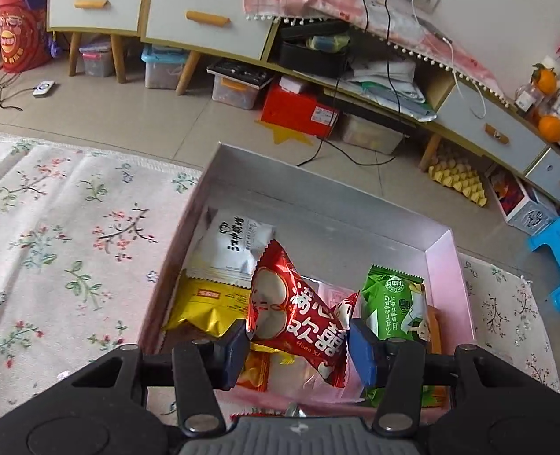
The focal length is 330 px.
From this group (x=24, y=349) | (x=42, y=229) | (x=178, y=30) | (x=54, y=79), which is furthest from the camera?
(x=54, y=79)

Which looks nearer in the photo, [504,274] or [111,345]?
[111,345]

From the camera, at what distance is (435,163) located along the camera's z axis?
1087 mm

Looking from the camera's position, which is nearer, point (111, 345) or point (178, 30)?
point (111, 345)

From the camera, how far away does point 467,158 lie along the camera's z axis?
1.213 m

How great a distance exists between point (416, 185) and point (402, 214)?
79.2 centimetres

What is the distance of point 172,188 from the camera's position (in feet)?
0.932

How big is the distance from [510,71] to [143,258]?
1352 mm

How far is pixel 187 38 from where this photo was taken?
79.1 cm

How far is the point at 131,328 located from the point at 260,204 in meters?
0.158

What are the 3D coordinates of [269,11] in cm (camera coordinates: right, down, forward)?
(-3.4, -56.1, 71.7)

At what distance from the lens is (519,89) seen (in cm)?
83.3

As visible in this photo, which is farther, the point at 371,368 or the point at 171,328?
the point at 171,328

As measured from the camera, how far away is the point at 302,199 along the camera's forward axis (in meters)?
0.306

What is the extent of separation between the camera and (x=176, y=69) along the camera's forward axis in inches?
35.88

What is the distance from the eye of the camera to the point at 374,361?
0.312 ft

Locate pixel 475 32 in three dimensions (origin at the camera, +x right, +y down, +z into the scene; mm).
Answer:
(681, -719, 864)

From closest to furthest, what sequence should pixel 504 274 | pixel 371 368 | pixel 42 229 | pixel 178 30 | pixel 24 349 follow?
pixel 371 368
pixel 24 349
pixel 42 229
pixel 504 274
pixel 178 30

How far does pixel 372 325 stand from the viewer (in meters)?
0.227

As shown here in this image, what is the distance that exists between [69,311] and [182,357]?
0.157 meters

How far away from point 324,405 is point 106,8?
1.068 metres

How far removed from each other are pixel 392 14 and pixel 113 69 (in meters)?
0.899

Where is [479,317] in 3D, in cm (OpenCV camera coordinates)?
(22.0, 9.7, 30.4)
